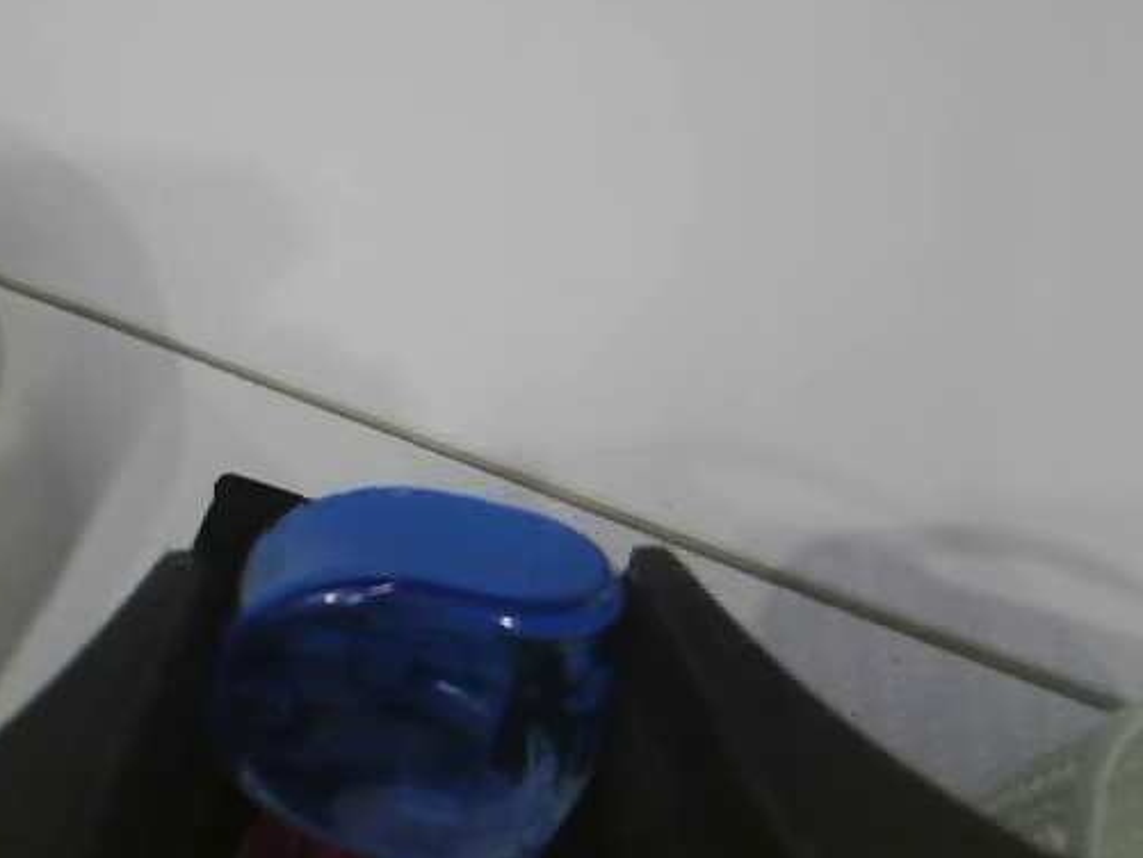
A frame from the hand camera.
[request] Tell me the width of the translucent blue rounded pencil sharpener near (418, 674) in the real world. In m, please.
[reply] 0.037 m.
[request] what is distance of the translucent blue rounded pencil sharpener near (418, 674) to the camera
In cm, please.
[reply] 10.3 cm.
